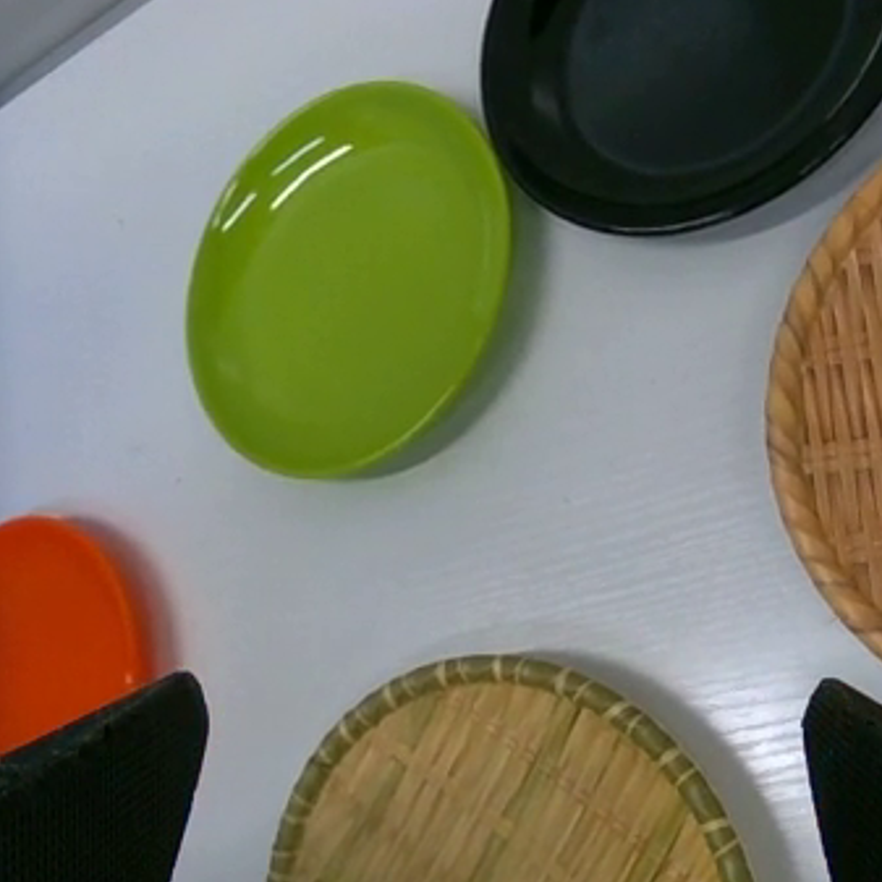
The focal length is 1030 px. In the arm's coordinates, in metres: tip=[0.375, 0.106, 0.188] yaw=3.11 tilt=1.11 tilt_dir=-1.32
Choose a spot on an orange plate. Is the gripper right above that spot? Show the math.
Orange plate: pixel (32, 642)
Spot straight below the gripper: (808, 719)
Offset right in the image ≈ -0.342 m
Offset up in the image ≈ 0.036 m
Image right, in the arm's axes = (cos(yaw), sin(yaw)) = (cos(3.11), sin(3.11)) = (-1.000, 0.032)
Image up, in the arm's axes = (-sin(yaw), cos(yaw)) = (-0.032, -1.000)
Move = offset right · image right + offset up · image up = -0.342 · (-1.000, 0.032) + 0.036 · (-0.032, -1.000) = (0.341, -0.047) m
Goal = tip + move = (0.375, 0.106) + (0.341, -0.047) = (0.716, 0.059) m
Length of the move = √(0.341² + (-0.047)²) = 0.344 m
Lined up (within 0.02 m)? 0.344 ≥ 0.02, so no
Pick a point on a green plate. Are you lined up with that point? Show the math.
Green plate: pixel (346, 291)
Spot straight below the gripper: (808, 719)
Offset right in the image ≈ -0.168 m
Offset up in the image ≈ 0.162 m
Image right, in the arm's axes = (cos(yaw), sin(yaw)) = (cos(3.11), sin(3.11)) = (-1.000, 0.032)
Image up, in the arm's axes = (-sin(yaw), cos(yaw)) = (-0.032, -1.000)
Move = offset right · image right + offset up · image up = -0.168 · (-1.000, 0.032) + 0.162 · (-0.032, -1.000) = (0.163, -0.167) m
Goal = tip + move = (0.375, 0.106) + (0.163, -0.167) = (0.538, -0.061) m
Length of the move = √(0.163² + (-0.167)²) = 0.233 m
Lined up (within 0.02 m)? 0.233 ≥ 0.02, so no
